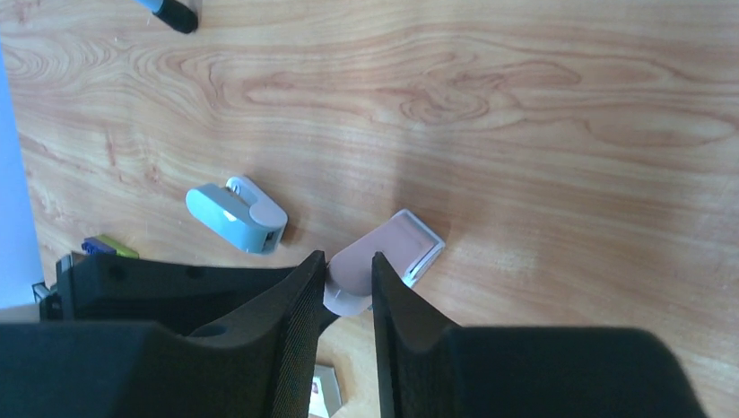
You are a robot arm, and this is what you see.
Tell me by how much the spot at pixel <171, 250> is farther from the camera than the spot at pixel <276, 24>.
13.5 centimeters
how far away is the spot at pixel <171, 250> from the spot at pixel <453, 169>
30.4 centimeters
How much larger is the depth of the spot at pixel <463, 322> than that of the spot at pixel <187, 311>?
3.8 centimeters
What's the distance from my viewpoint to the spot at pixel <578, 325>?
17.2 centimeters
